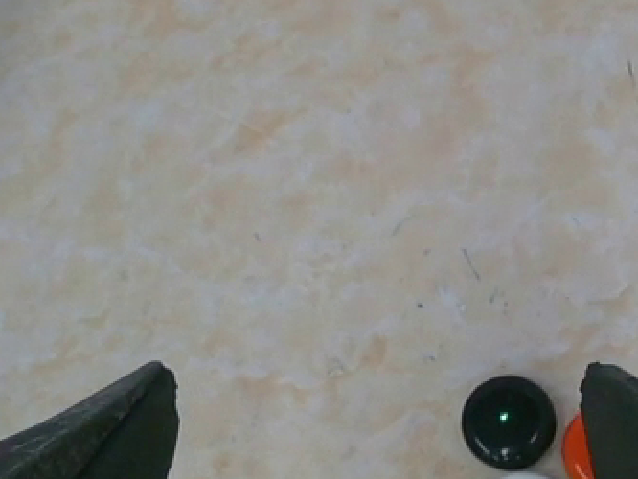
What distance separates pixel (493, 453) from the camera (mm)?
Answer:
Roughly 365 mm from the viewpoint.
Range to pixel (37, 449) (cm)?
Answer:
It's 10.0 cm away.
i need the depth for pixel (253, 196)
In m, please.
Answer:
Approximately 0.536 m.
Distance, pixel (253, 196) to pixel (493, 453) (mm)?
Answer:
My estimate is 255 mm.
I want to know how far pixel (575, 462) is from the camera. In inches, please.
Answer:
I'd estimate 13.6 in.
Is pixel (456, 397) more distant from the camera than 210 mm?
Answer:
Yes
